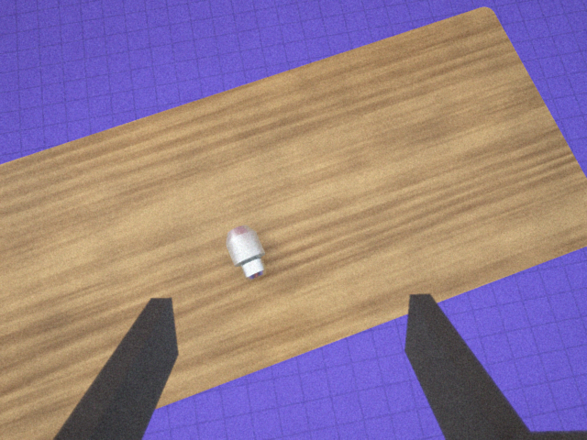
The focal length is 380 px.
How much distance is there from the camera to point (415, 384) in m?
0.269

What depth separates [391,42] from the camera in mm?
327

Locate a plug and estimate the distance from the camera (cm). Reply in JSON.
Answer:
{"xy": [247, 252], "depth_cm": 26.5}

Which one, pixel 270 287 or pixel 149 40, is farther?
pixel 149 40

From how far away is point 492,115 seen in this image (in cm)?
31.1

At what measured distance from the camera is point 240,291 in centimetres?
28.3

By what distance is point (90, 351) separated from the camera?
27.5cm

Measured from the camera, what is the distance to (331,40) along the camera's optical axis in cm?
33.0

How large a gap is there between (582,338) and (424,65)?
244 mm

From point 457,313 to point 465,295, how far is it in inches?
0.60

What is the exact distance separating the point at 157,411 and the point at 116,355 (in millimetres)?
203

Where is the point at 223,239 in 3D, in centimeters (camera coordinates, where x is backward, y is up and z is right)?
(-29.1, -1.5, -5.4)

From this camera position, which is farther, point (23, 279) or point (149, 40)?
point (149, 40)

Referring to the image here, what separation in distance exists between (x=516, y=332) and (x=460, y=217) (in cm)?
9.2

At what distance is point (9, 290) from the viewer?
0.935 ft

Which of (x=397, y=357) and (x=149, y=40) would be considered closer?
(x=397, y=357)

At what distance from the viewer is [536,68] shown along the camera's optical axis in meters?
0.322

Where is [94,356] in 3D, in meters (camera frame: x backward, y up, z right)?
(-0.274, -0.099, -0.144)
